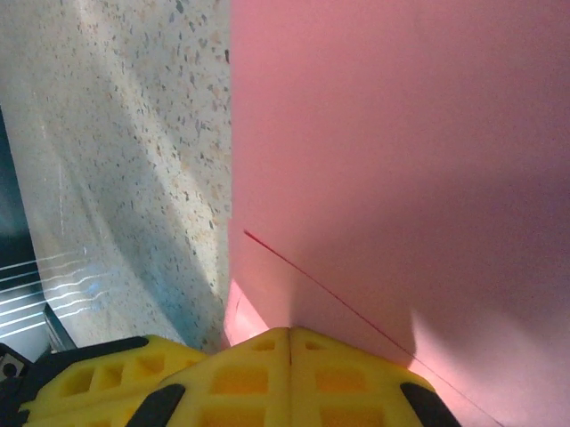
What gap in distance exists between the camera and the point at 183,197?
130mm

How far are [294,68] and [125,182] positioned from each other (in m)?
0.127

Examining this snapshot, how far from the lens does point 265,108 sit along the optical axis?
3.38 inches

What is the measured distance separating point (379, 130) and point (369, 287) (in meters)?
0.032

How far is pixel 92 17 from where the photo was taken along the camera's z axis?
163 millimetres

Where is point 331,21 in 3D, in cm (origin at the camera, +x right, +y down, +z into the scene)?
(0.9, -3.8, 6.7)

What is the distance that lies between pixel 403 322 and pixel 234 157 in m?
0.062

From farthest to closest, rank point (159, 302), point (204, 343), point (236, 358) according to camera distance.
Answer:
point (159, 302) > point (204, 343) > point (236, 358)

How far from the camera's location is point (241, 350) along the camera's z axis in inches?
3.04

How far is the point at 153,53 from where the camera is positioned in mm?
125

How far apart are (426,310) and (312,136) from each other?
4.2 centimetres

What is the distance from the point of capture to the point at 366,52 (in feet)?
0.208

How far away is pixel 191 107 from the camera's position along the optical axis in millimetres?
113

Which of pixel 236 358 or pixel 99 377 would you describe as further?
pixel 99 377

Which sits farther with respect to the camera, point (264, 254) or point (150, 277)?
point (150, 277)

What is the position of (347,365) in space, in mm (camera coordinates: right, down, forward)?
(13, 30, 71)

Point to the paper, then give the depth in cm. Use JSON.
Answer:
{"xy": [401, 159], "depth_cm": 6.3}

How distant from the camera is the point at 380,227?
2.69 inches
